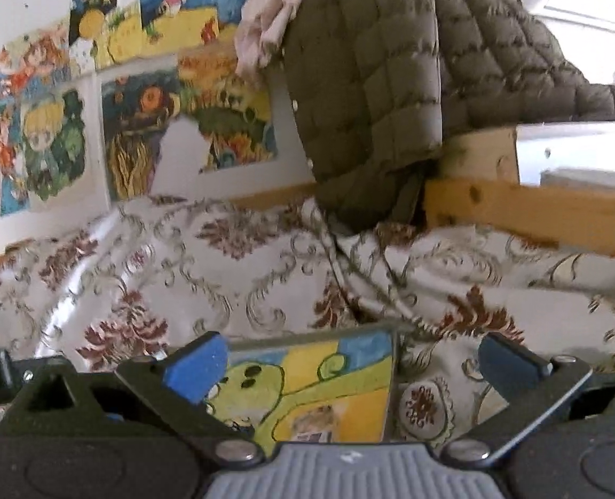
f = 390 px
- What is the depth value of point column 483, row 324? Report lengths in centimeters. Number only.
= 33.9
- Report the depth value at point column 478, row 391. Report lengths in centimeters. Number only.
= 27.7
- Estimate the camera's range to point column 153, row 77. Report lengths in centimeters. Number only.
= 105.3
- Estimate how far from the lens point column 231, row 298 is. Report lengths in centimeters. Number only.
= 63.8
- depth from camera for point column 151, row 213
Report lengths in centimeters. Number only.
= 82.1
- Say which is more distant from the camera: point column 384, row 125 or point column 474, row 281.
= point column 384, row 125
